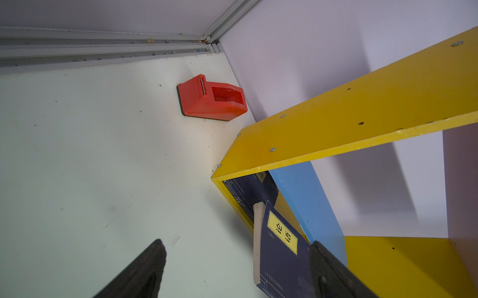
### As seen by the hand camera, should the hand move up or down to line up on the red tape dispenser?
up

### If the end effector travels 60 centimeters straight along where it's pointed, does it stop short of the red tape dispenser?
no

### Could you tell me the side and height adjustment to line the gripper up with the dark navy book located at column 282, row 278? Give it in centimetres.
7.5 centimeters right, then 20.6 centimeters down

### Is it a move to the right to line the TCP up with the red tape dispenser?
no

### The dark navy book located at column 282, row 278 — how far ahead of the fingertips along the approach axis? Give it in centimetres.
approx. 9.3 centimeters

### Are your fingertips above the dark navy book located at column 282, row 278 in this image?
yes

